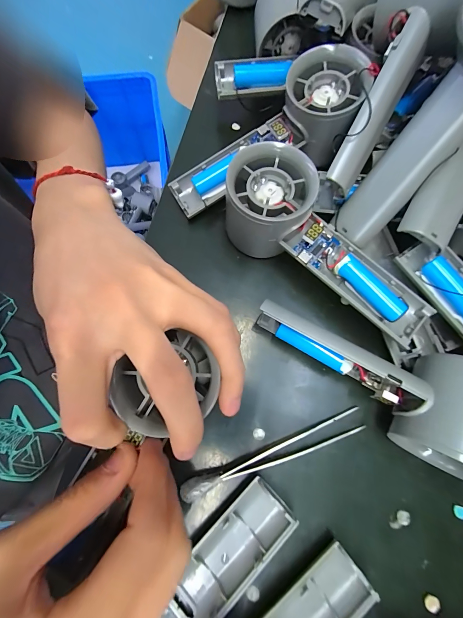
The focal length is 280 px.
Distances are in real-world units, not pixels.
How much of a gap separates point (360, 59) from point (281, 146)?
0.281 ft

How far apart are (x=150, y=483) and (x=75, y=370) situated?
0.060 metres

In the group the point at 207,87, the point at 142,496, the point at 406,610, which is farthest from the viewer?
the point at 207,87

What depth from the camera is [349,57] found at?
19.6 cm

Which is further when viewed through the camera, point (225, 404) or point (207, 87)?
point (207, 87)

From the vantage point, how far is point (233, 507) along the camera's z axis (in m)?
0.165

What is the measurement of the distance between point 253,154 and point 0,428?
32.2 centimetres

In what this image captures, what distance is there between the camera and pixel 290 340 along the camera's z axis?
0.184m

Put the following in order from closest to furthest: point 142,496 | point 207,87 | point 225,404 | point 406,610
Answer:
point 142,496 → point 225,404 → point 406,610 → point 207,87

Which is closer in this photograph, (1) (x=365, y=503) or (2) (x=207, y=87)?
(1) (x=365, y=503)

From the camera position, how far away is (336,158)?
18.4 cm

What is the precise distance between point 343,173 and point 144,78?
88.1cm

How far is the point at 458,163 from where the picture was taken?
17.1 cm

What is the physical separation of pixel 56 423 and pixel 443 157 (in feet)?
1.275

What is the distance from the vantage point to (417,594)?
16.6cm

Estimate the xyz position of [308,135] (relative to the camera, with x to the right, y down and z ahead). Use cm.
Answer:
(5.6, -12.7, 20.6)

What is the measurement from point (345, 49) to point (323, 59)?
0.050 feet

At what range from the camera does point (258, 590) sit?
164 mm

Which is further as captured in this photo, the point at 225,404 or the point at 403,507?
the point at 403,507

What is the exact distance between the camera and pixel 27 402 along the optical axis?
27.7cm

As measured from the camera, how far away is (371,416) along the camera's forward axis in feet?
0.628

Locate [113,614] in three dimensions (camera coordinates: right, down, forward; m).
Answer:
(-0.041, 0.105, 0.097)

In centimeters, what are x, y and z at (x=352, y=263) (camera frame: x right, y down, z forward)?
(7.8, -2.9, 18.1)
